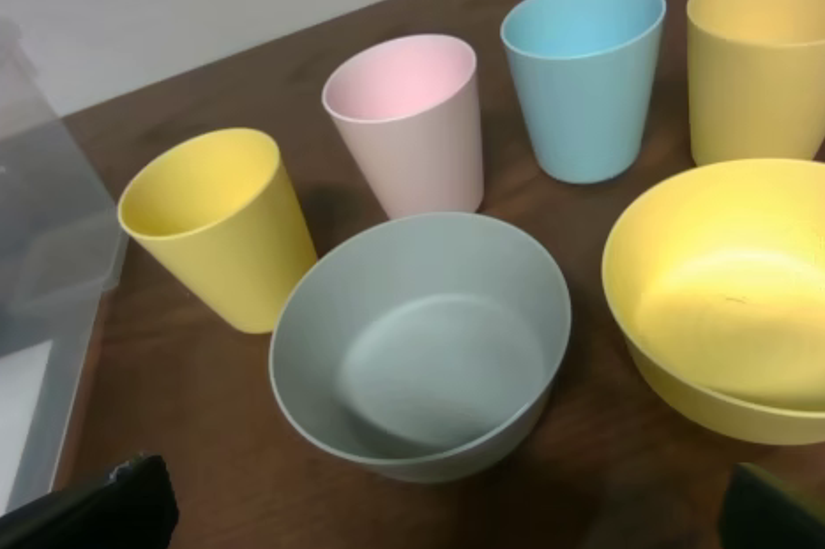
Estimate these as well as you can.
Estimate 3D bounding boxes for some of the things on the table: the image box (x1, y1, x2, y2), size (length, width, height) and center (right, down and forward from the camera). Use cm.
- gray bowl: [270, 214, 571, 482]; [11.3, 11.0, 4.4]; [0.6, 3.1, 24.0] cm

